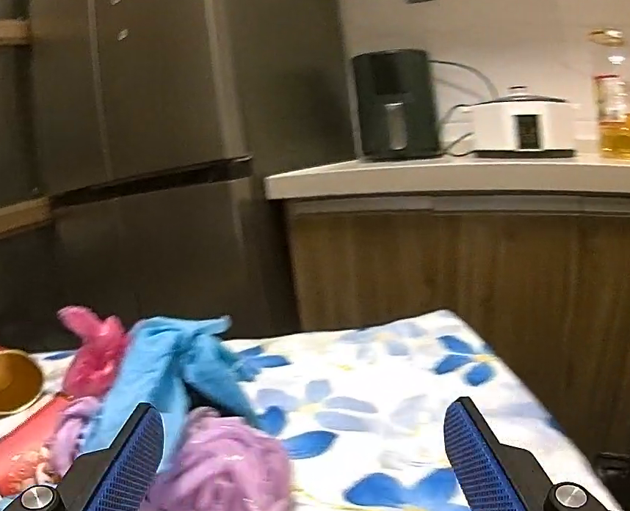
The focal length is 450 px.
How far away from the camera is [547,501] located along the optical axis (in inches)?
2.62

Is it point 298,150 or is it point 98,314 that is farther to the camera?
point 98,314

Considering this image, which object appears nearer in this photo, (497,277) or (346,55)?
(497,277)

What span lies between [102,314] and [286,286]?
22.15 inches

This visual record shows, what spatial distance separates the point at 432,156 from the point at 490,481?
44.10 inches

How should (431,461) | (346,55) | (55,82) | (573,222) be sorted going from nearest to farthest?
(431,461) → (573,222) → (55,82) → (346,55)

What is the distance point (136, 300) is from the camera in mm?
1068

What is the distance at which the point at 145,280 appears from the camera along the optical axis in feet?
3.369

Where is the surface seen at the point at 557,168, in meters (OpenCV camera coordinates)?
(0.423, -0.160, 0.692)

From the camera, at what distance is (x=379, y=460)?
0.272 meters

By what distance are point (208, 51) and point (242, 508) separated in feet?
2.658

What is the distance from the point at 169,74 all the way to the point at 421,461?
854 millimetres

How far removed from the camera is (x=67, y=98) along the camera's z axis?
3.308ft

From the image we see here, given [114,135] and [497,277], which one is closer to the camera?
[497,277]

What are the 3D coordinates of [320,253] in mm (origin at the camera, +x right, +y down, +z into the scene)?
(12, -5, 959)

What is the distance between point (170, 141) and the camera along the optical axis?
34.74 inches

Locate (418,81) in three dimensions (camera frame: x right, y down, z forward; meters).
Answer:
(0.272, -0.466, 1.104)

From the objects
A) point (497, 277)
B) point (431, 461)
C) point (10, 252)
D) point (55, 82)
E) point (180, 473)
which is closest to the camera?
point (180, 473)

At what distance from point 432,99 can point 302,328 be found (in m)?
0.693

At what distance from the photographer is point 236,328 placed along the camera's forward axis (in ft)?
3.097

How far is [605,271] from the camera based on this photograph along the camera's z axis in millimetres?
702

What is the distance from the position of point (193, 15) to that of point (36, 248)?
2.914 ft

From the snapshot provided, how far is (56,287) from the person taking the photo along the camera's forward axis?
4.148 ft
